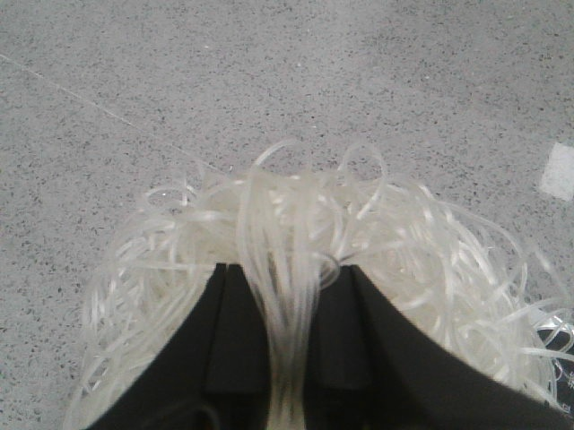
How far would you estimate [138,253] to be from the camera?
6.98 inches

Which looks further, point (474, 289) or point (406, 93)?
point (406, 93)

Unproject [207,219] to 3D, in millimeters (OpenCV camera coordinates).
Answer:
(-26, 8, 140)

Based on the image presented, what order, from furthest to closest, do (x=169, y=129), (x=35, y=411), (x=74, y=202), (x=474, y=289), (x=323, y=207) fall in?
(x=169, y=129) → (x=74, y=202) → (x=35, y=411) → (x=474, y=289) → (x=323, y=207)

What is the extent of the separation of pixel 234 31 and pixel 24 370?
272mm

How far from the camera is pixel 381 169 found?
272mm

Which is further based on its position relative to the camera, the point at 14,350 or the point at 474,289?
the point at 14,350

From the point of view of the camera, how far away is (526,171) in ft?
0.895

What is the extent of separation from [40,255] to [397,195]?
0.672ft

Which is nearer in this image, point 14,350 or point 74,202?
point 14,350

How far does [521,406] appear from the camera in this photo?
63 millimetres

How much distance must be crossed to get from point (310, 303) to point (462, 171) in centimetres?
20.7

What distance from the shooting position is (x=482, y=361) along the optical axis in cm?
14.8

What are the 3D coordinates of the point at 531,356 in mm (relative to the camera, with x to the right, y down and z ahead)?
(104, 69, 190)

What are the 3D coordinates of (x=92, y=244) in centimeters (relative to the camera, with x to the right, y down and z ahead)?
(-11.2, 2.8, 25.4)

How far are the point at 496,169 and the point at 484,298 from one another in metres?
0.142

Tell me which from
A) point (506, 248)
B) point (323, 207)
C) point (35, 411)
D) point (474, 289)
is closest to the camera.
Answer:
point (323, 207)

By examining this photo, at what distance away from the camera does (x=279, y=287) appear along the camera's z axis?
0.103 m

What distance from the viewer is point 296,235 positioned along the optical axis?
117 mm

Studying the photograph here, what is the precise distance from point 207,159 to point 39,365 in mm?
145

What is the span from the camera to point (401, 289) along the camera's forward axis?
138 millimetres

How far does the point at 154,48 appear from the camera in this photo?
347mm

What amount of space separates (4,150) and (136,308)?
0.634ft
